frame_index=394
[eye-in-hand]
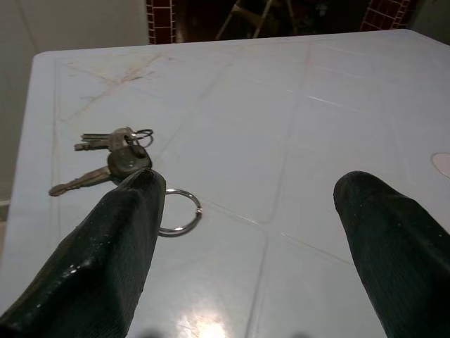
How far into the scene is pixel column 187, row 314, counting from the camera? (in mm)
160

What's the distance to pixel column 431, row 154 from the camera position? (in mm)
302

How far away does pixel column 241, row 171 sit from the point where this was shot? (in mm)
253

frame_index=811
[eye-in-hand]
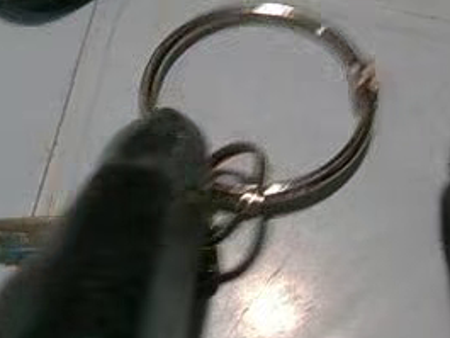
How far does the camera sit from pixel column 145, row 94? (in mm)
125

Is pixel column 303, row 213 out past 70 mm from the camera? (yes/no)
Yes

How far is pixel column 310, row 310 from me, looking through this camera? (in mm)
107

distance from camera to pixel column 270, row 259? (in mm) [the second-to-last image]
190

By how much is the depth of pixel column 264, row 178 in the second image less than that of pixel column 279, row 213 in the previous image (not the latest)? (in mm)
105

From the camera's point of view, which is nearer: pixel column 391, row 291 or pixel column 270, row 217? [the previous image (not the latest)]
pixel column 391, row 291

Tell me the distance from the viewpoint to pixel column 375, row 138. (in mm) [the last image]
120

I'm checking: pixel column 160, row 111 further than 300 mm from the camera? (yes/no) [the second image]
No

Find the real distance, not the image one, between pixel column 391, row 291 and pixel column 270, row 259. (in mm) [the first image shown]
124

